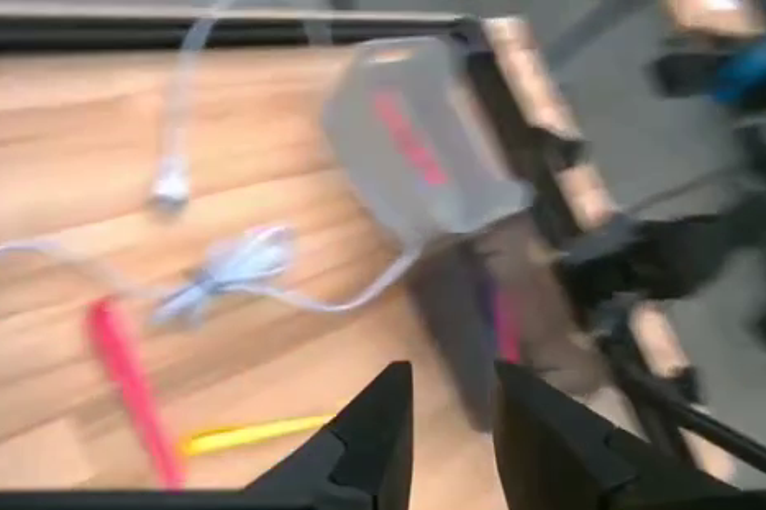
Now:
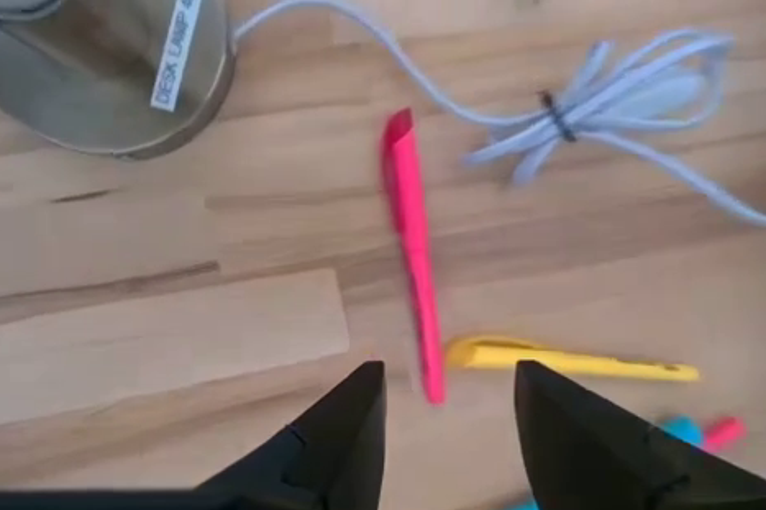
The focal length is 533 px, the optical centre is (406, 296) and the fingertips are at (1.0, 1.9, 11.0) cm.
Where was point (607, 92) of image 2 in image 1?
[230, 263]
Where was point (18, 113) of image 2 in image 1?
out of view
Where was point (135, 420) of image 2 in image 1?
out of view
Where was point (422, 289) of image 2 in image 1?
[142, 411]
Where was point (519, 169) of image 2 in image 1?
[189, 319]
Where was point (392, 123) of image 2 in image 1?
[97, 308]
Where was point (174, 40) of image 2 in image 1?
out of view
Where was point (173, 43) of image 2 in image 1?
out of view
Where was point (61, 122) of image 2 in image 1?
out of view
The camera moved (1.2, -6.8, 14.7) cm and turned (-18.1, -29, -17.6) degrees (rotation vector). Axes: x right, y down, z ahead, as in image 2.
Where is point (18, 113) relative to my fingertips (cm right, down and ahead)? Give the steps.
In image 1: out of view, so can't triangulate
Depth ~ 20.3 cm
Right of the camera ~ -15.0 cm
Down from the camera ~ -7.1 cm
Offset = (right, down, depth) - fingertips = (-15.0, -7.1, 20.3) - (1.0, 1.9, 11.0) = (-16.0, -9.0, 9.3) cm
Between the fingers? no
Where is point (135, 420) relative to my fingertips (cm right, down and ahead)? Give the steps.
In image 1: out of view, so can't triangulate
Depth ~ 24.1 cm
Right of the camera ~ -12.4 cm
Down from the camera ~ 5.7 cm
Offset = (right, down, depth) - fingertips = (-12.4, 5.7, 24.1) - (1.0, 1.9, 11.0) = (-13.4, 3.8, 13.1) cm
Between the fingers? no
